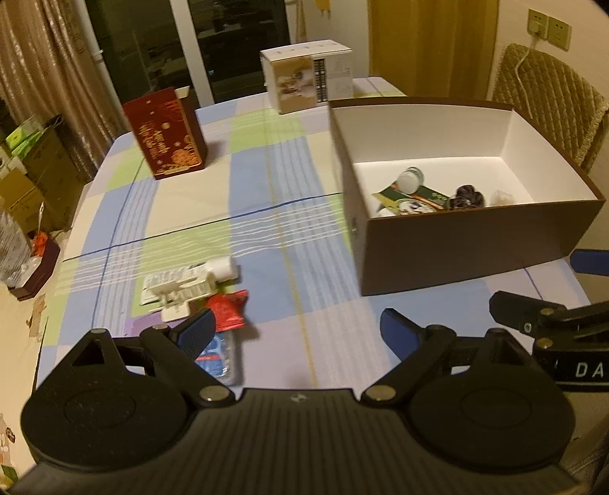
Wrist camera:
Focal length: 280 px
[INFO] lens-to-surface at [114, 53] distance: 125.6 cm
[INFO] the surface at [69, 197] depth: 103.1 cm
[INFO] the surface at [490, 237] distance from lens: 23.7 cm
